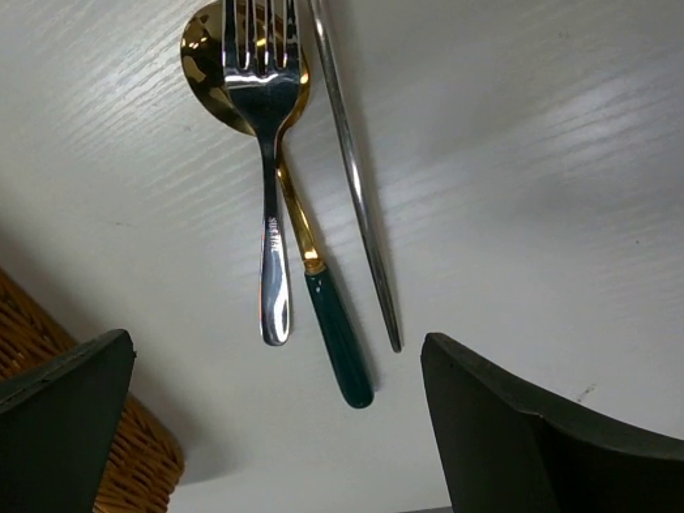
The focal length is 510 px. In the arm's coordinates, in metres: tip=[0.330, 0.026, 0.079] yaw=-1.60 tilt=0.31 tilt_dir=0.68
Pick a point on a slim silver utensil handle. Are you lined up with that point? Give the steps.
Slim silver utensil handle: at (273, 261)
Spot straight below the gripper: (315, 227)
Offset right in the image ≈ -0.017 m
Offset up in the image ≈ -0.018 m
Image right, in the arm's axes = (cos(yaw), sin(yaw)) = (cos(-1.60), sin(-1.60)) = (-0.029, -1.000)
Image up, in the arm's axes = (-sin(yaw), cos(yaw)) = (1.000, -0.029)
Move = offset right × image right + offset up × image up = -0.017 × (-0.029, -1.000) + (-0.018) × (1.000, -0.029) = (-0.018, 0.018) m
New position = tip + move = (0.330, 0.026) + (-0.018, 0.018) = (0.312, 0.044) m
Distance to move = √((-0.018)² + 0.018²) = 0.025 m
Lined up (within 0.02 m)? 0.025 ≥ 0.02, so no
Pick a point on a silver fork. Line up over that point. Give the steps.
Silver fork: at (261, 78)
Spot straight below the gripper: (315, 227)
Offset right in the image ≈ -0.016 m
Offset up in the image ≈ 0.060 m
Image right, in the arm's axes = (cos(yaw), sin(yaw)) = (cos(-1.60), sin(-1.60)) = (-0.029, -1.000)
Image up, in the arm's axes = (-sin(yaw), cos(yaw)) = (1.000, -0.029)
Move = offset right × image right + offset up × image up = -0.016 × (-0.029, -1.000) + 0.060 × (1.000, -0.029) = (0.060, 0.014) m
New position = tip + move = (0.330, 0.026) + (0.060, 0.014) = (0.390, 0.040) m
Distance to move = √(0.060² + 0.014²) = 0.062 m
Lined up before the move (within 0.02 m)? 0.062 ≥ 0.02, so no
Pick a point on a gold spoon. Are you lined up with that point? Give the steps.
Gold spoon: at (202, 30)
Spot straight below the gripper: (315, 227)
Offset right in the image ≈ -0.034 m
Offset up in the image ≈ 0.073 m
Image right, in the arm's axes = (cos(yaw), sin(yaw)) = (cos(-1.60), sin(-1.60)) = (-0.029, -1.000)
Image up, in the arm's axes = (-sin(yaw), cos(yaw)) = (1.000, -0.029)
Move = offset right × image right + offset up × image up = -0.034 × (-0.029, -1.000) + 0.073 × (1.000, -0.029) = (0.074, 0.032) m
New position = tip + move = (0.330, 0.026) + (0.074, 0.032) = (0.404, 0.058) m
Distance to move = √(0.074² + 0.032²) = 0.081 m
Lined up (within 0.02 m)? 0.081 ≥ 0.02, so no
